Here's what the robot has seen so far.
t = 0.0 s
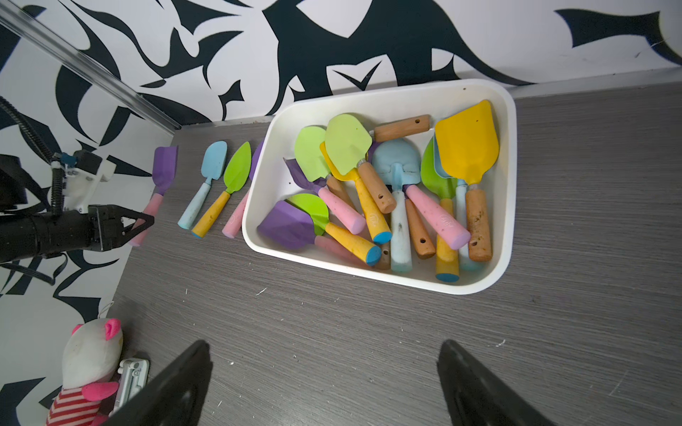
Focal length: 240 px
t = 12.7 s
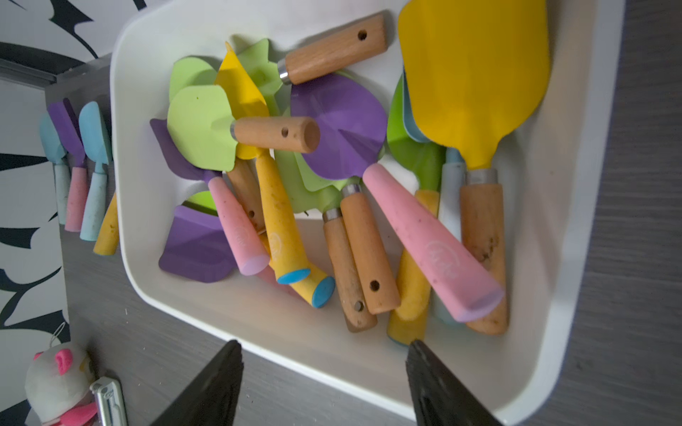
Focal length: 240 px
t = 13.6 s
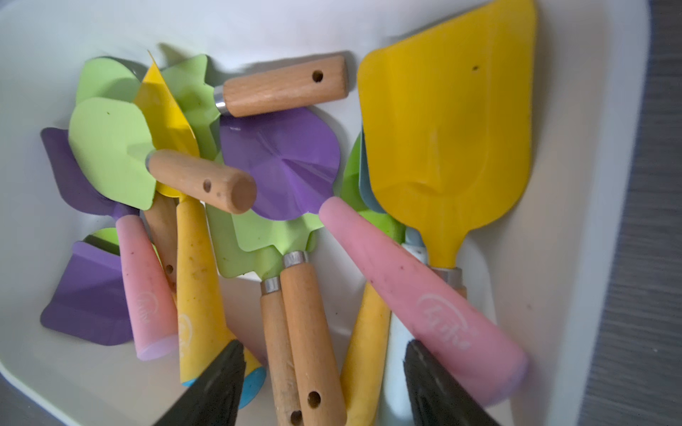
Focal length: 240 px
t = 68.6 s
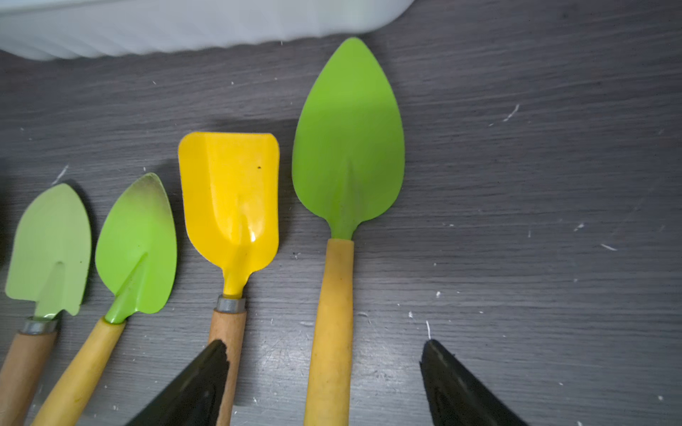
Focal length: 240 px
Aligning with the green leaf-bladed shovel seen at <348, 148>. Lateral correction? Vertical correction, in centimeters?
1.1 cm right; 5.6 cm up
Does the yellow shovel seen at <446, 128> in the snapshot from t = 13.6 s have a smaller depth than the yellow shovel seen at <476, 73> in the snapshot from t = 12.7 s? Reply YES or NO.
YES
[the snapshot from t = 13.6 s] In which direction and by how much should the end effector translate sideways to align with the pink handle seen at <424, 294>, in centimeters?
3.5 cm right
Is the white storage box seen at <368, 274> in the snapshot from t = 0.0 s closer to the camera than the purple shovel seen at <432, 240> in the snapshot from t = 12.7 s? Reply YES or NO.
NO
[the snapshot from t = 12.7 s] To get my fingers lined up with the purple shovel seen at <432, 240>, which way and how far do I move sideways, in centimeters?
5.4 cm right
